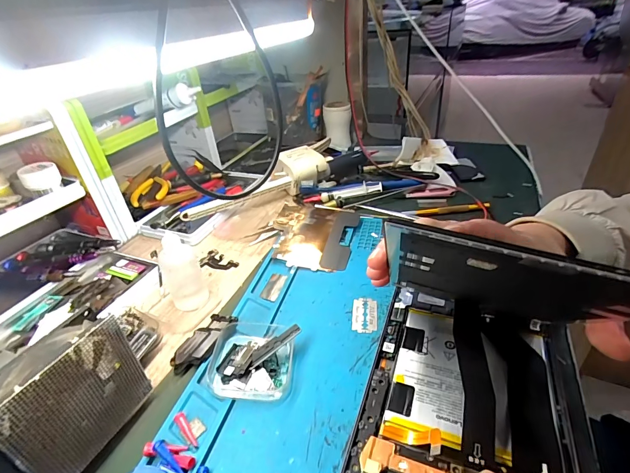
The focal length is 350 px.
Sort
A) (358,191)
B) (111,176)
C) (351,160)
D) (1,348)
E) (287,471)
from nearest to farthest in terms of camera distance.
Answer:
(287,471) → (1,348) → (111,176) → (358,191) → (351,160)

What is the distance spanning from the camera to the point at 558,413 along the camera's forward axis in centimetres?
22.8

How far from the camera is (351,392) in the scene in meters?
0.260

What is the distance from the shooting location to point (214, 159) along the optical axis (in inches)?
23.39

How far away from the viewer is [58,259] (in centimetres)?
41.2

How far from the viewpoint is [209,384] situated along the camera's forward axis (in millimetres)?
269

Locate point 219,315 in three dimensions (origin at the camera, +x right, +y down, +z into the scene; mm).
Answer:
(-93, 76, 337)

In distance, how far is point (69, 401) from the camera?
0.209 m

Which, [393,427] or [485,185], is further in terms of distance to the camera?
[485,185]

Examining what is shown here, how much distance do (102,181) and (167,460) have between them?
0.330m

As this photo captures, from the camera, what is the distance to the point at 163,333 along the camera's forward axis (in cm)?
32.7

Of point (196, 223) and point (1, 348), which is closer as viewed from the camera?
point (1, 348)

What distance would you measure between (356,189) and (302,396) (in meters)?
0.310

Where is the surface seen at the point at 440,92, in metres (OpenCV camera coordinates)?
(0.719, -0.826, 2.001)

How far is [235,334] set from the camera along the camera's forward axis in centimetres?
30.4

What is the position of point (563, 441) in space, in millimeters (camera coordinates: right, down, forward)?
(153, 126, 215)

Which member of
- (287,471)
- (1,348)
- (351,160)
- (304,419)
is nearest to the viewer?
(287,471)

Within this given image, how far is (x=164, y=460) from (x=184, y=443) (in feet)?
0.052

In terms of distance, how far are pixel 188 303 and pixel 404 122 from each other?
1107 mm

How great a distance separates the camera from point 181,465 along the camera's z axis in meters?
0.220

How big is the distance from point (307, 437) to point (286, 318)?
0.111 m

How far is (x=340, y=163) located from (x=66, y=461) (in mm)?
469

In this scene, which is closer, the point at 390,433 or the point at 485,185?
the point at 390,433
